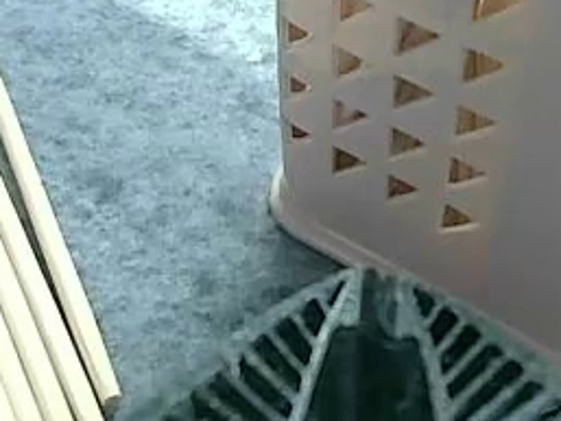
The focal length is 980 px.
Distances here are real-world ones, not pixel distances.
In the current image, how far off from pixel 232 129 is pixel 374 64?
0.298 ft

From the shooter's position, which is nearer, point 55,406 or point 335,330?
point 335,330

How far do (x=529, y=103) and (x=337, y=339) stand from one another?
87 mm

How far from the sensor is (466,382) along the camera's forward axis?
0.109 m

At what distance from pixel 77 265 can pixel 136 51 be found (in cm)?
8.6

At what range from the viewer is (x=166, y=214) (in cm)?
27.1

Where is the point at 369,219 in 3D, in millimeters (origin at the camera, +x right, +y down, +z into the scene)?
(22, 2, 245)

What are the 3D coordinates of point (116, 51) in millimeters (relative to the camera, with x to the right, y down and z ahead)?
(-51, -50, 317)

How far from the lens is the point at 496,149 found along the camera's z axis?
0.202 meters

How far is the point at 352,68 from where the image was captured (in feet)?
0.723

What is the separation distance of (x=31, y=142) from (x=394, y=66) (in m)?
0.124

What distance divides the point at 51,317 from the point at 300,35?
3.48 inches

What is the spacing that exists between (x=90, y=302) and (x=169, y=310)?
1.9 cm

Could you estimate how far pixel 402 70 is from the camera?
0.205 m

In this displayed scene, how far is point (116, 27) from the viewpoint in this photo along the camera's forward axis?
1.067 ft

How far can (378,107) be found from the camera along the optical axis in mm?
217

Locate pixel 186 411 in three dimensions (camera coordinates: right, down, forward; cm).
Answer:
(-0.9, 2.0, 10.4)

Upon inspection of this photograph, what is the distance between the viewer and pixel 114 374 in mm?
237

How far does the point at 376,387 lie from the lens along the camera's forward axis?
0.122m
